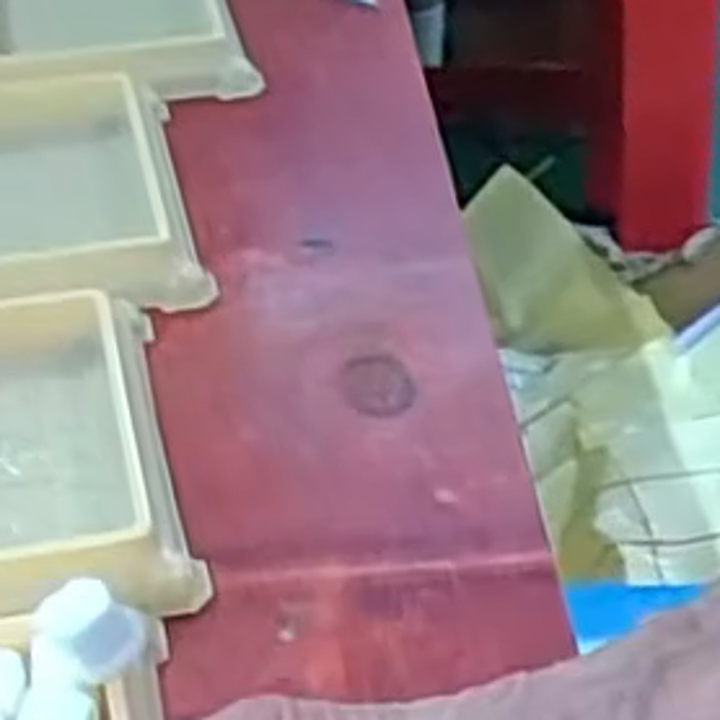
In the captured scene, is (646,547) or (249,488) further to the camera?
(646,547)

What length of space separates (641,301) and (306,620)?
2.681ft

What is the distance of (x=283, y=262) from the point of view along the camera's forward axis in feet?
1.091

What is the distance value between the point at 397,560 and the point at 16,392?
82 mm

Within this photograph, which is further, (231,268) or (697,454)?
(697,454)

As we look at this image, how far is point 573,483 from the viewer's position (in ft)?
2.987

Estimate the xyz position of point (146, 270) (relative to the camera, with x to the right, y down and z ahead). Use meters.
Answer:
(-0.042, -0.018, 0.312)

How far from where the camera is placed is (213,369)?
30.4 centimetres

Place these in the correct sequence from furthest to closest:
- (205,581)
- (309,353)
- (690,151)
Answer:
(690,151) → (309,353) → (205,581)

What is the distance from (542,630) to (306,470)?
0.176 ft

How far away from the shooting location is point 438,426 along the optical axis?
290 mm

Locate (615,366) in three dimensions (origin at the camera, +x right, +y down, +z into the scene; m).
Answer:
(0.165, 0.005, 1.025)

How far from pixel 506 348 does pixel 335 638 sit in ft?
2.562

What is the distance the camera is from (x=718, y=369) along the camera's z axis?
3.362ft

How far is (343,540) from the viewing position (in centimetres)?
26.8

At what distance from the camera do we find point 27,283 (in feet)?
1.000

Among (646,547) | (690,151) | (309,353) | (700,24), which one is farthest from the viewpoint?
(690,151)

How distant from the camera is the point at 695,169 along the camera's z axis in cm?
134.9

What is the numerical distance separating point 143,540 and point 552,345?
0.800 metres

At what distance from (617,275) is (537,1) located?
15.80 inches

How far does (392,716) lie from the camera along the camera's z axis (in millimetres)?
193

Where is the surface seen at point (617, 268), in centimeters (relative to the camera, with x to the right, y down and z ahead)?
(16.8, -6.0, 103.7)
